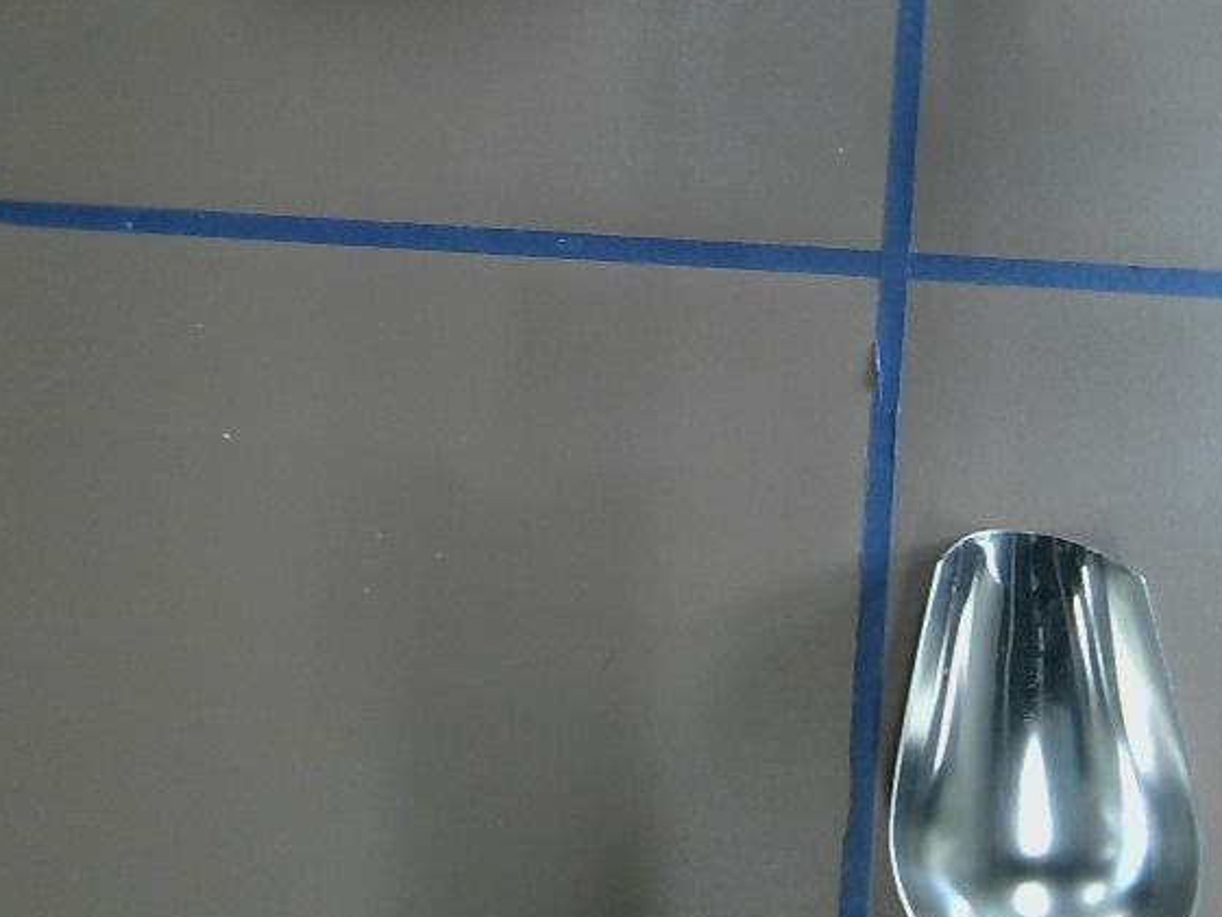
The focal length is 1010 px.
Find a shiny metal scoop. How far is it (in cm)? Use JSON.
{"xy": [1040, 815], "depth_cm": 33.6}
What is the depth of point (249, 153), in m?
0.379
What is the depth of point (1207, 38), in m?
0.368
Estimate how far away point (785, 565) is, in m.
0.362
